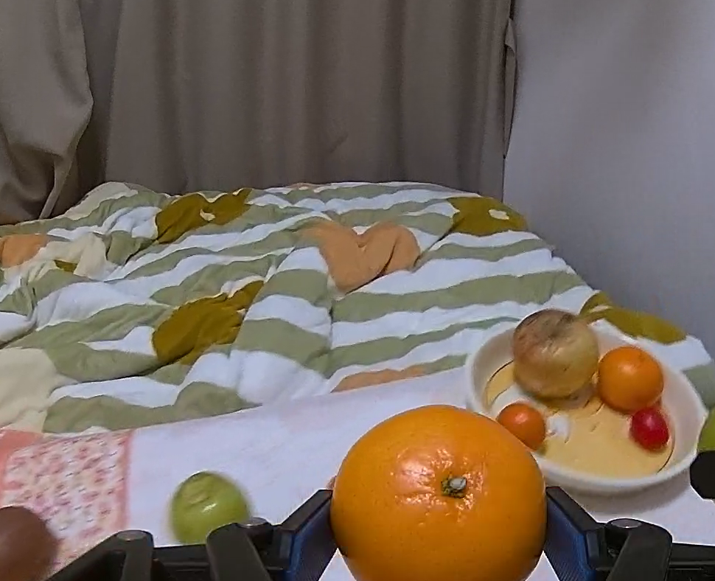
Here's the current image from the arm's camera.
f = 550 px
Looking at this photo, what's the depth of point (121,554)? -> Around 8.8 centimetres
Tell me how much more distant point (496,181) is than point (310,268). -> Around 61.8 centimetres
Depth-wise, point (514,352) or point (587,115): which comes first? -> Point (514,352)
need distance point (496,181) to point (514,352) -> Around 118.7 centimetres
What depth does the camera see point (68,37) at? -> Around 104.3 centimetres
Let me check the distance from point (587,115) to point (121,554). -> Around 125.4 centimetres
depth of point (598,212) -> Around 113.7 centimetres
